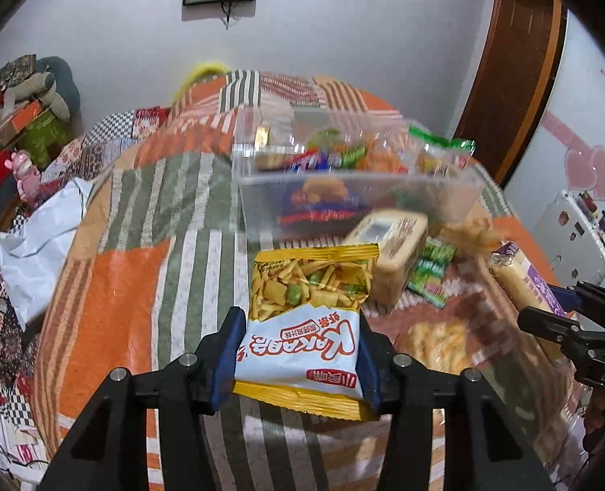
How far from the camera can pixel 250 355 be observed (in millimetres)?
91

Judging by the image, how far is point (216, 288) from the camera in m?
0.18

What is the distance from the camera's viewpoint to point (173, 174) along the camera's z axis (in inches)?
10.12

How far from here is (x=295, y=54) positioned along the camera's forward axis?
3.914ft

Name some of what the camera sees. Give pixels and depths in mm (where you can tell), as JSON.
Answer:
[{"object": "tan cake loaf", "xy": [393, 247], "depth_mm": 169}, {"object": "clear plastic bin", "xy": [349, 191]}, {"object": "yellow-and-white snack bag", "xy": [308, 312], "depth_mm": 102}, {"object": "patchwork bedcover", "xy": [127, 296], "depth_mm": 186}]

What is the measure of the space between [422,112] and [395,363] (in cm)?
229.1

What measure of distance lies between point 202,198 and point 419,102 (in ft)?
6.94

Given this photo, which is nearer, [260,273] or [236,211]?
[260,273]

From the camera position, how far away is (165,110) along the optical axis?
0.73 meters

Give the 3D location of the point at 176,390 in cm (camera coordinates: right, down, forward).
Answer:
(-3.7, 4.3, 5.7)

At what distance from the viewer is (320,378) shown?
80 millimetres

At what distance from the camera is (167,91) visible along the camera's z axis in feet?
3.65

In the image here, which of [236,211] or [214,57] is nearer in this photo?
[236,211]

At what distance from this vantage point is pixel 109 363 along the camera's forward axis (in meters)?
0.14

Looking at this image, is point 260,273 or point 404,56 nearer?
point 260,273

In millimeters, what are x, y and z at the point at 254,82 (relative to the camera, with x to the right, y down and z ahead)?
(-123, -428, 539)

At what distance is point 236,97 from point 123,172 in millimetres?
348

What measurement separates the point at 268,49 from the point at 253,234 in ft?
4.86
